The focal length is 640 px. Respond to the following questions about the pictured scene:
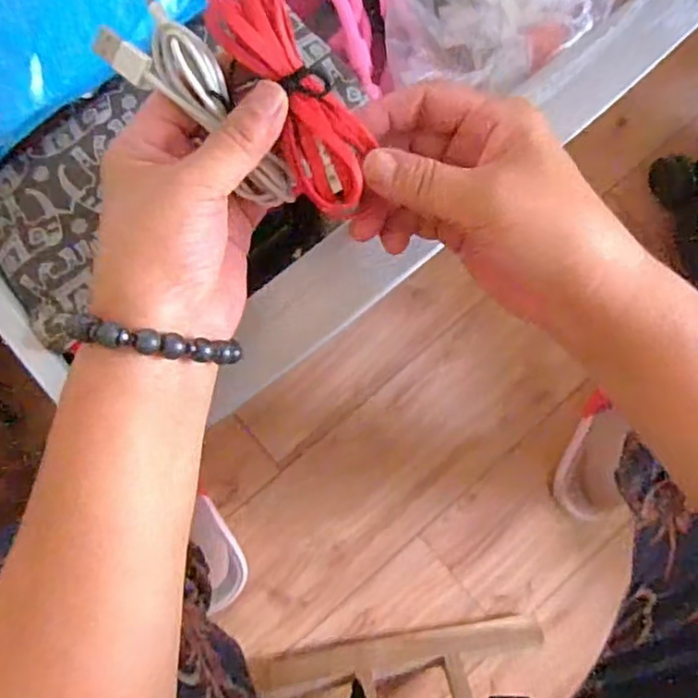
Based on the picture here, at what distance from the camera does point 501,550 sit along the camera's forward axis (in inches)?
31.98

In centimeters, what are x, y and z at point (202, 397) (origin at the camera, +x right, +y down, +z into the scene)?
(-6.0, 1.9, 26.9)

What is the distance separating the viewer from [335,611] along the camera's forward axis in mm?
787

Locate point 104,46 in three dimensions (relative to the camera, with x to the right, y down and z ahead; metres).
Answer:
(-0.102, -0.126, 0.262)

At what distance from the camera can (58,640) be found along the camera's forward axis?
0.24 m

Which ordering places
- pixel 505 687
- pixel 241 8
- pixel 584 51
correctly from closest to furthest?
pixel 241 8 < pixel 584 51 < pixel 505 687

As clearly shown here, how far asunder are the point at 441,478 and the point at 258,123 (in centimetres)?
64.5

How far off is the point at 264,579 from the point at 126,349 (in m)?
0.60

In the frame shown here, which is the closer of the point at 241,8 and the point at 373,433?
the point at 241,8

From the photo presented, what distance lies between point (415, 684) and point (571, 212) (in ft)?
2.42

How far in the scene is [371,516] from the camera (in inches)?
31.89

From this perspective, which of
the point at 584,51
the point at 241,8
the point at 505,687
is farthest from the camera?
the point at 505,687

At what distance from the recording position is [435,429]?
0.82 metres

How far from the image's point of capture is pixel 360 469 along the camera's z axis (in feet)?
2.66

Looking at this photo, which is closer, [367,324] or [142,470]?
[142,470]

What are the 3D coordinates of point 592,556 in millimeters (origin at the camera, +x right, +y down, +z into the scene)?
(293, 248, 786)

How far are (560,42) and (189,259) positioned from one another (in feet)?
0.91

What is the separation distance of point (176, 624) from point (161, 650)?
0.041 ft

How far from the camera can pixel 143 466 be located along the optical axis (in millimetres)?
250

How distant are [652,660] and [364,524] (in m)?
0.43

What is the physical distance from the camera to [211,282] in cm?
25.8

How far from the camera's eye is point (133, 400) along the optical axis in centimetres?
24.2

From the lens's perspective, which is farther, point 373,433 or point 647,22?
point 373,433
